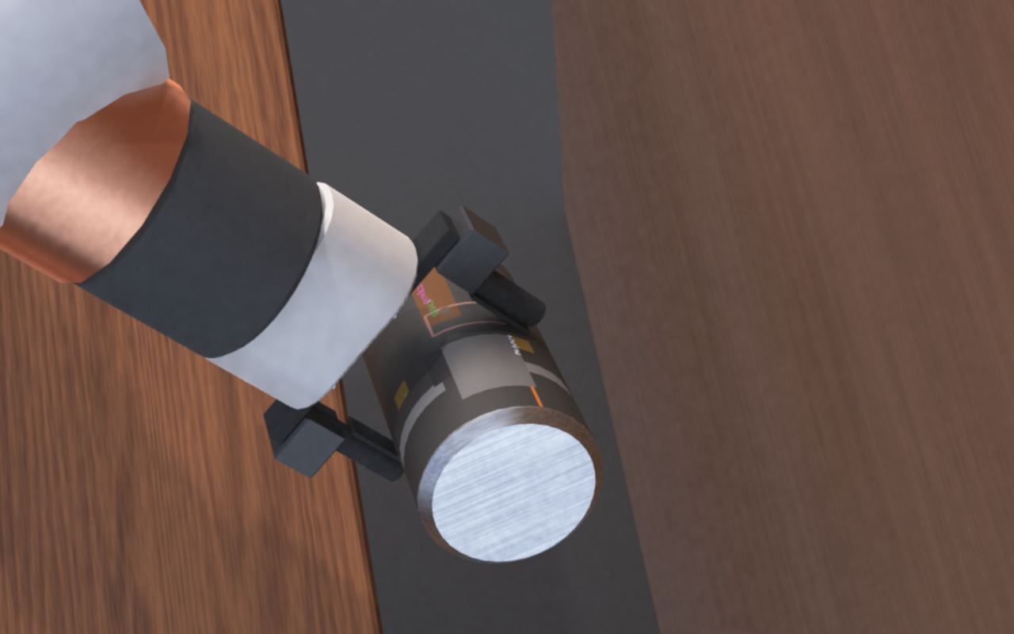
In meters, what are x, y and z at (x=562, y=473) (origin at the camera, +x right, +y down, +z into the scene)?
(0.019, 0.054, 0.677)

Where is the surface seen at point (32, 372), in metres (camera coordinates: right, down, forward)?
(-0.215, 0.025, 0.892)

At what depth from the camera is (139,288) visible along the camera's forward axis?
63.1 centimetres

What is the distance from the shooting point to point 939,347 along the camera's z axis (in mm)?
555

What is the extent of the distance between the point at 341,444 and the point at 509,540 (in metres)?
0.073

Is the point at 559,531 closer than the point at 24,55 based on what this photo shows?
No

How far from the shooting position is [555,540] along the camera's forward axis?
0.692 metres

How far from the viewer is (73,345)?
0.896 meters

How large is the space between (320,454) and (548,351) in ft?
0.298

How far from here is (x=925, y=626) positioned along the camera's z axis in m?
0.644

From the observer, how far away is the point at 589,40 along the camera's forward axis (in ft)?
4.548

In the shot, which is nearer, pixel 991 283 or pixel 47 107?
pixel 991 283

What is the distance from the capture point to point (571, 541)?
1820mm

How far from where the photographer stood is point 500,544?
2.252 ft

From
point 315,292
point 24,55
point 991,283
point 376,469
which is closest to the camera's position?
point 991,283

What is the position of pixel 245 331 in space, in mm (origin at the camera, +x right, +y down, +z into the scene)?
(-86, 5, 646)

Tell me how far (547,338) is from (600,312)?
154mm

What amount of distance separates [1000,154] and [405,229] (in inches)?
60.17

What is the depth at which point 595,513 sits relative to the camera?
1.831 meters

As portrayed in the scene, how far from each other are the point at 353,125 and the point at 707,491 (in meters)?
0.935

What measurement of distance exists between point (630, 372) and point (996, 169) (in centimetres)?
110.3

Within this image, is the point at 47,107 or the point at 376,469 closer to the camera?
the point at 47,107

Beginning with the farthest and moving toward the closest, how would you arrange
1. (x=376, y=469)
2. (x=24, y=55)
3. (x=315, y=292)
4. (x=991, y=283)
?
(x=376, y=469) > (x=315, y=292) > (x=24, y=55) > (x=991, y=283)
